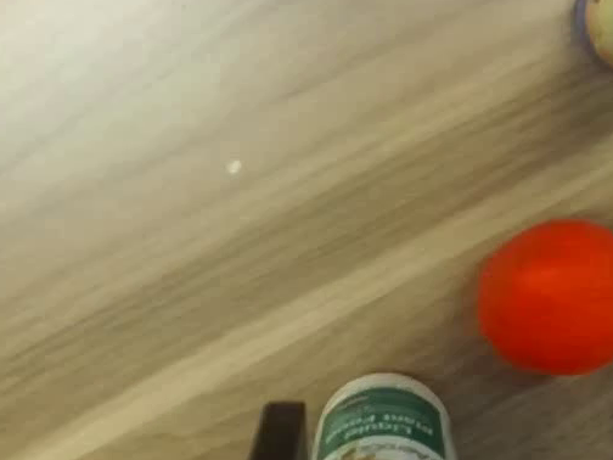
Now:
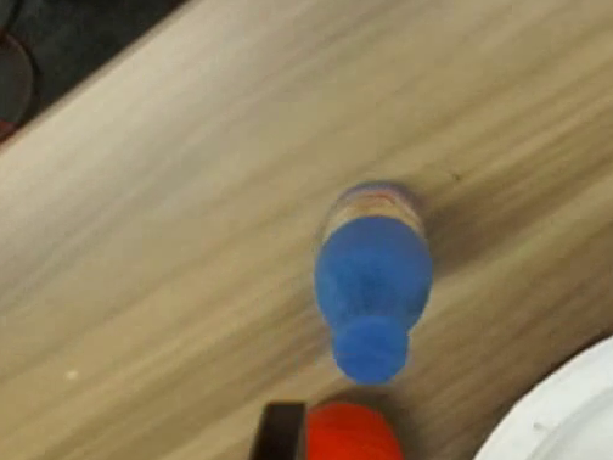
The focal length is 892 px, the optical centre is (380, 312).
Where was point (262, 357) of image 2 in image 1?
[469, 165]
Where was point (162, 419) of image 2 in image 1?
[335, 234]
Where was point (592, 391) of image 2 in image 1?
out of view
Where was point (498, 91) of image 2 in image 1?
out of view
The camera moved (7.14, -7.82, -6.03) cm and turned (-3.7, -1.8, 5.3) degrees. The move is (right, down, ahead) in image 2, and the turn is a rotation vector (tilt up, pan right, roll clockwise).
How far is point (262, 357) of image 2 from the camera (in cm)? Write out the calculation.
In image 1: (469, 165)
Lens distortion: small
With the camera's turn undone = (469, 165) rotated by (3.7, 1.8, -5.3) degrees = (482, 95)
Parallax in y = 95 - 357 = -262 px
Pixels from centre = 95 - 312 = -217 px
Depth = (focal length * move down - pixels from centre * move ahead) / parallax = (892 * (-7.82) - (-217) * (-6.03)) / (-262) = (-6975.44 - 1308.51) / (-262) = -8283.95 / (-262) = 31.6 cm
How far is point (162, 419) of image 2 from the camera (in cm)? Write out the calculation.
In image 1: (335, 234)
Lens distortion: small
With the camera's turn undone = (335, 234) rotated by (3.7, 1.8, -5.3) degrees = (353, 179)
Parallax in y = 179 - 419 = -240 px
Pixels from centre = 179 - 312 = -133 px
Depth = (focal length * move down - pixels from centre * move ahead) / parallax = (892 * (-7.82) - (-133) * (-6.03)) / (-240) = (-6975.44 - 801.99) / (-240) = -7777.43 / (-240) = 32.4 cm
